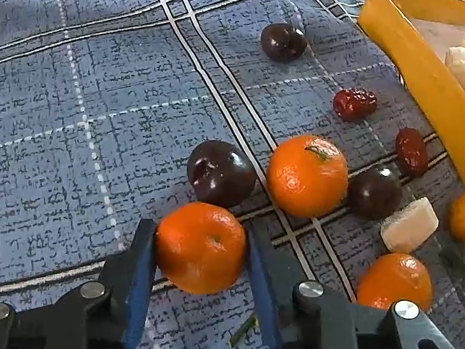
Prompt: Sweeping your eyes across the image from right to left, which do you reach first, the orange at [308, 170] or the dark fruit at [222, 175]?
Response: the orange

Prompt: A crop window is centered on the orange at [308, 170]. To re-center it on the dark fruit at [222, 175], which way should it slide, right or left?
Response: left

